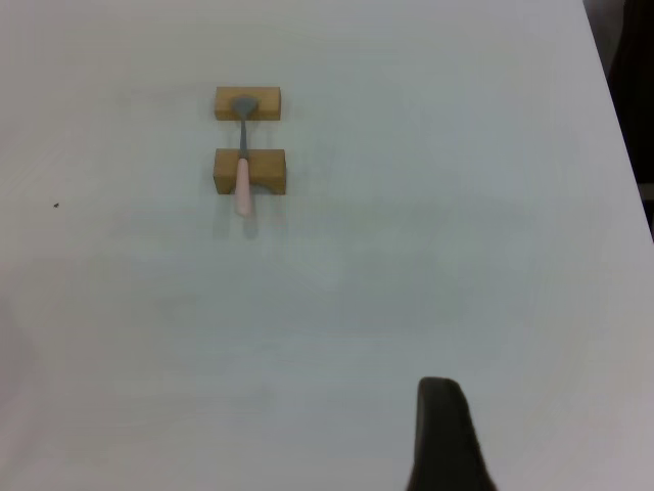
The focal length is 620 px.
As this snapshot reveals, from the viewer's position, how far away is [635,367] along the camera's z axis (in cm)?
48.0

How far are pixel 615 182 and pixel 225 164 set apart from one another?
0.349 meters

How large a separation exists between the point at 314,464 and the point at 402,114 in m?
0.337

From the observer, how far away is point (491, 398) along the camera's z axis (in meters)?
0.467

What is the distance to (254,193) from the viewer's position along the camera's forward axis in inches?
21.92

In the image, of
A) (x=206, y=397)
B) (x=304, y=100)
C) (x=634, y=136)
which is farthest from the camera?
(x=634, y=136)

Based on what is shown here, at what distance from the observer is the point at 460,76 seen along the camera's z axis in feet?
2.057

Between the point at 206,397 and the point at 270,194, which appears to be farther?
the point at 270,194

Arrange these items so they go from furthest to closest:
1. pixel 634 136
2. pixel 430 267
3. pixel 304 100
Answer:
pixel 634 136 → pixel 304 100 → pixel 430 267

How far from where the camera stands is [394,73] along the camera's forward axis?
62.9 cm

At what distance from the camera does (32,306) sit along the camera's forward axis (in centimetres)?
50.2

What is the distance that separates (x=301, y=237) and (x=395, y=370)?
0.457ft

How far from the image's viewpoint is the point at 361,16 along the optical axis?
0.668 m

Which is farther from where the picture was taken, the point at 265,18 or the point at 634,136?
the point at 634,136

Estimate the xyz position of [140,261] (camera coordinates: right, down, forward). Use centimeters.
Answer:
(-15.2, 0.8, 52.3)

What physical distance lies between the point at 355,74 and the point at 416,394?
0.330 metres

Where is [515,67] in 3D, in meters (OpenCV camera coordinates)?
(0.196, -0.186, 0.633)

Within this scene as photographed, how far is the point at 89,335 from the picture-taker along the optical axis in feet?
1.610

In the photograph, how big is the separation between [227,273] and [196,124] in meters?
0.165

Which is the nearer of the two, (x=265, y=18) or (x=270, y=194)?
(x=270, y=194)

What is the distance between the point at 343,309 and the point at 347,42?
0.995 feet

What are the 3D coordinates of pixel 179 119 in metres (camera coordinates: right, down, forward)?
(-0.136, -0.127, 0.598)

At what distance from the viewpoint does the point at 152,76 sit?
0.625 meters
